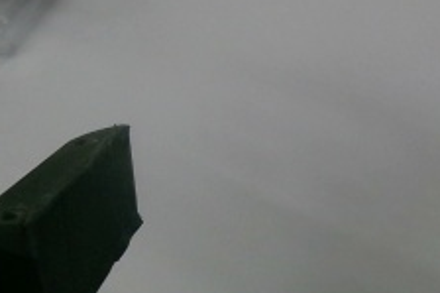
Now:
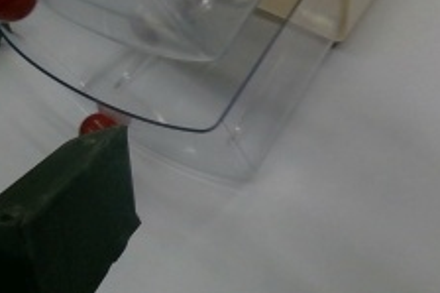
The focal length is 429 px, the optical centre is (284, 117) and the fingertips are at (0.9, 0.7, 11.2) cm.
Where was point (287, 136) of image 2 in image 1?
[47, 19]
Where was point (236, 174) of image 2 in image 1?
out of view
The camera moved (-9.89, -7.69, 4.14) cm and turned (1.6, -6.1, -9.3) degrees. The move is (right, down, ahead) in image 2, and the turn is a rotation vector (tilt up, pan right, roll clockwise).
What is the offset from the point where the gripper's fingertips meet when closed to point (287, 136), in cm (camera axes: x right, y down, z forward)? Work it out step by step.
In image 1: (47, 19)
Lens distortion: small
Without the rotation = (47, 19) rotated by (-1.6, 6.1, 9.3) degrees = (121, 5)
Shift in x = 121 - 287 = -166 px
Pixels from centre = 121 - 284 = -163 px
Depth = (focal length × move right - pixels from centre × move ahead) / shift = (429 × (-9.89) - (-163) × 4.14) / (-166) = (-4242.81 - (-674.82)) / (-166) = -3567.99 / (-166) = 21.5 cm
Right of the camera = (x - centre x) × depth / focal length = (287 - 284) × 21.5 / 429 = 0.2 cm
Down from the camera = (y - centre y) × depth / focal length = (136 - 117) × 21.5 / 429 = 1.0 cm
Offset = (right, down, depth) - fingertips = (0.2, 1.0, 21.5) - (0.9, 0.7, 11.2) = (-0.7, 0.3, 10.3) cm
Would closing now pinch that exact spot? no
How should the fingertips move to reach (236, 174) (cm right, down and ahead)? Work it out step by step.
In image 1: out of view, so can't triangulate
Depth ≈ 20.3 cm
Right of the camera = (x - centre x) × depth / focal length = (236 - 284) × 20.3 / 429 = -2.3 cm
Down from the camera = (y - centre y) × depth / focal length = (174 - 117) × 20.3 / 429 = 2.7 cm
Offset = (right, down, depth) - fingertips = (-2.3, 2.7, 20.3) - (0.9, 0.7, 11.2) = (-3.2, 2.0, 9.1) cm
Would closing now pinch that exact spot? no
